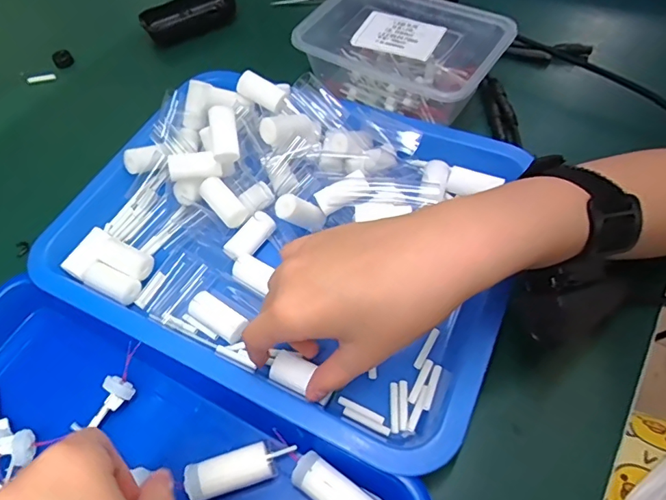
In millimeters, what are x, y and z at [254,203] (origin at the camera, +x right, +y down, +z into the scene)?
(-61, -36, 359)

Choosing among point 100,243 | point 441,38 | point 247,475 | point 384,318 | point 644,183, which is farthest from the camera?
point 441,38

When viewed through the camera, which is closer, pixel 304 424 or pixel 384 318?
pixel 384 318

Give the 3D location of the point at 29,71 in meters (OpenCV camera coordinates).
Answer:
(-0.350, -0.205, 0.513)

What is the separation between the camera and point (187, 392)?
12.31 inches

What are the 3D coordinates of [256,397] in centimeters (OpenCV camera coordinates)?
(-4.7, 8.8, 28.1)

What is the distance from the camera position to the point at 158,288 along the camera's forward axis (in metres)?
0.35

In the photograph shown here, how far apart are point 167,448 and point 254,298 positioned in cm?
11.1

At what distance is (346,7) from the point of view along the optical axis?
45.4cm

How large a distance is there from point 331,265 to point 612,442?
0.726 feet

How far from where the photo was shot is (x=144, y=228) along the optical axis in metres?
0.39

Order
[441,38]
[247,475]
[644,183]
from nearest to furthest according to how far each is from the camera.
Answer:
[247,475]
[644,183]
[441,38]

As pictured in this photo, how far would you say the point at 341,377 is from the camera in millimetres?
260

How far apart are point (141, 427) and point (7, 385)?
10.8cm

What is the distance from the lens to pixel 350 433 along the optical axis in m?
0.27

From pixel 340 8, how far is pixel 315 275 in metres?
0.33

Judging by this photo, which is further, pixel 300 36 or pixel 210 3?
pixel 210 3

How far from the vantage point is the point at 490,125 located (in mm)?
443

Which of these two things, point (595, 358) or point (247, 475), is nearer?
point (247, 475)

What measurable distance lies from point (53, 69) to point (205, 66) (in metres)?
0.17

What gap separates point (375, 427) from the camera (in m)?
0.30

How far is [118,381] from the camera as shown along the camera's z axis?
0.30 meters

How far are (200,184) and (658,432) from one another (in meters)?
0.47
